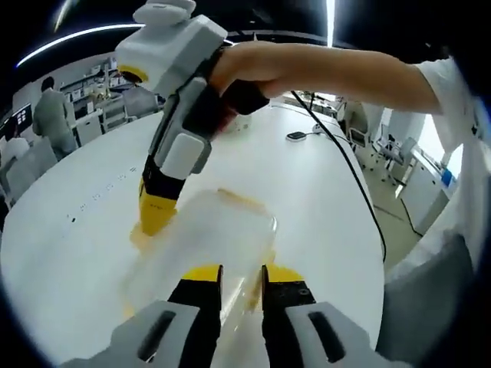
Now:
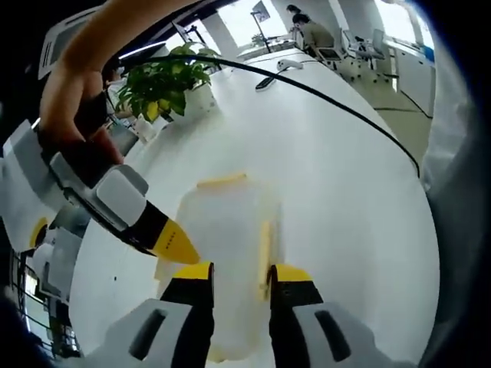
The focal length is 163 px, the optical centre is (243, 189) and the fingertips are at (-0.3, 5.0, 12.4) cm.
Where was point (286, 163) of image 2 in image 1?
[288, 210]
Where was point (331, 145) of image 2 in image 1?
[328, 214]
